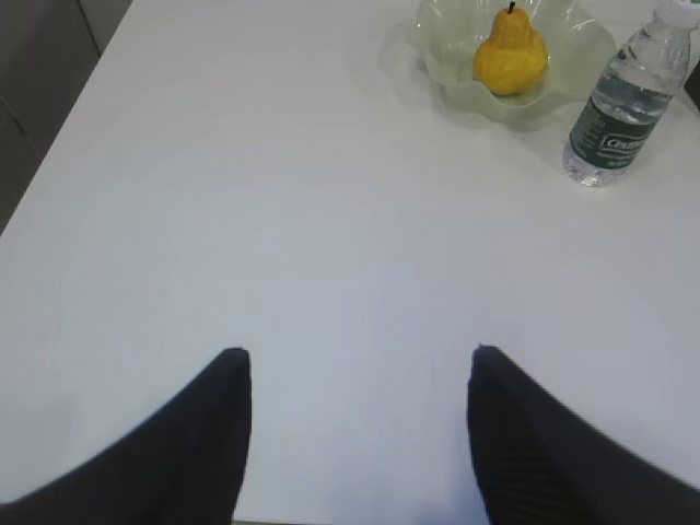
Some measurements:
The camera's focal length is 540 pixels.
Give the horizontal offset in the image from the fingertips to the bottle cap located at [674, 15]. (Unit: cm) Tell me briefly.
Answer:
Probably 23.5 cm to the right.
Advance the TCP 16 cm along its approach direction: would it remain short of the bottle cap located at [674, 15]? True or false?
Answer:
True
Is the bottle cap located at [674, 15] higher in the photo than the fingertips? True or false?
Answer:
True.
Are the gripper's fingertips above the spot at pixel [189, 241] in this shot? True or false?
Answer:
False.
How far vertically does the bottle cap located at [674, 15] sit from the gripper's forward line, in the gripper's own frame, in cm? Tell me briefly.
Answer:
A correction of 8.7 cm up.
